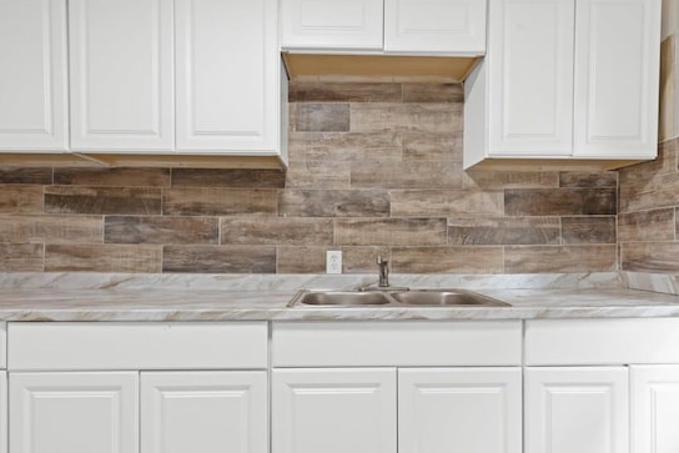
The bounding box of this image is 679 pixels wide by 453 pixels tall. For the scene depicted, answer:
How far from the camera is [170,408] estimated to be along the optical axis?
155 cm

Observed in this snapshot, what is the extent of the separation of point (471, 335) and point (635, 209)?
112 cm

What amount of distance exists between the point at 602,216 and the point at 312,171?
1.36 metres

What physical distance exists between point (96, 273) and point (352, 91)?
1.42 metres

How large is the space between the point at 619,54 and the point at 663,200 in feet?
1.99

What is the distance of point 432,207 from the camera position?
7.43ft

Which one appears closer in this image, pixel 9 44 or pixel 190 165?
pixel 9 44

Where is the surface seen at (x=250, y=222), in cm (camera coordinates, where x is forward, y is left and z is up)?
(224, 41, 2)

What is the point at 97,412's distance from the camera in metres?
1.54

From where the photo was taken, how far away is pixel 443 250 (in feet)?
7.42

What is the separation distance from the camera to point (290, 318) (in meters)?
1.57

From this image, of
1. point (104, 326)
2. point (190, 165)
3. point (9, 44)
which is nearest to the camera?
point (104, 326)

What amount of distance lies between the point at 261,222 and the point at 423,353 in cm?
101

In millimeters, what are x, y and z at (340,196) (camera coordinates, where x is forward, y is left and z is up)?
(2259, -3, 136)

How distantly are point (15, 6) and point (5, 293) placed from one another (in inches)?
43.0

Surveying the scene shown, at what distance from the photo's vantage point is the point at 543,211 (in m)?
2.28

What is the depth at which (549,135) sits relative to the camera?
75.5 inches

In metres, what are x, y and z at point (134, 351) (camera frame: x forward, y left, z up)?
(1.55, 0.65, -0.40)

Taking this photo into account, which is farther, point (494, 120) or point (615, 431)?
point (494, 120)

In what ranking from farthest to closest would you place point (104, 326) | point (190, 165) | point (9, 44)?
point (190, 165)
point (9, 44)
point (104, 326)

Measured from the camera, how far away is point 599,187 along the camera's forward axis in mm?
2286

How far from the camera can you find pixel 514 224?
2.27 m
